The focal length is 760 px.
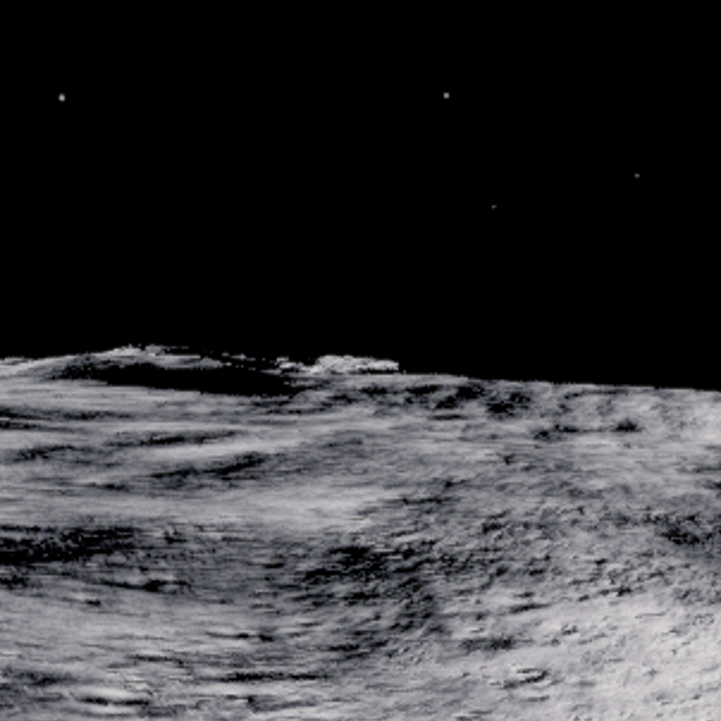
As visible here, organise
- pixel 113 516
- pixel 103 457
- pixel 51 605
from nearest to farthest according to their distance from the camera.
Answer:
pixel 51 605 < pixel 113 516 < pixel 103 457

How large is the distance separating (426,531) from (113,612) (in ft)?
88.0

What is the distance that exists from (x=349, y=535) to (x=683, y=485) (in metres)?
40.6

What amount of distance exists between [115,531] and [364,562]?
13.2 metres

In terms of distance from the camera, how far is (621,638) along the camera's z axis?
30.0m

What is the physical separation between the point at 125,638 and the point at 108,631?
2.70 ft

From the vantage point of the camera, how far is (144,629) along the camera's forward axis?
77.9 feet

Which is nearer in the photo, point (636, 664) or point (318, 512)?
point (636, 664)

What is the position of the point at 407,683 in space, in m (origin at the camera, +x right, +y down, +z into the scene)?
(1.40, 10.10, 22.57)

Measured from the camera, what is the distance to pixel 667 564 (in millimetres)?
44722

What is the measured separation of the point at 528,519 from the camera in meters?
55.7

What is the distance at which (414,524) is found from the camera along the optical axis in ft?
167

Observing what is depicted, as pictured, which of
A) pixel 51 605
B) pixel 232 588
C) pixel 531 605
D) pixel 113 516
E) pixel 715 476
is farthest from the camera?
pixel 715 476

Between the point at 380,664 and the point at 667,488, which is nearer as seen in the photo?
the point at 380,664

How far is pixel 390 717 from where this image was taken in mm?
19309

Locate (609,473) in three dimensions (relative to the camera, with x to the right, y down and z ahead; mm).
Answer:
(24035, 12095, 78017)

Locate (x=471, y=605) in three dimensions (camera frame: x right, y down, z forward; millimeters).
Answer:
(4838, 11201, 33642)

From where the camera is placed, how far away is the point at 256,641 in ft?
82.6

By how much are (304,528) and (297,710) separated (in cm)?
2746

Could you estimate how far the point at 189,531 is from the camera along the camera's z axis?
41.1 meters

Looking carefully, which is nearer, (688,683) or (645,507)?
(688,683)

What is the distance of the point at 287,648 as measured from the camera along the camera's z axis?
980 inches

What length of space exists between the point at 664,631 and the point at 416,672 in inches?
503
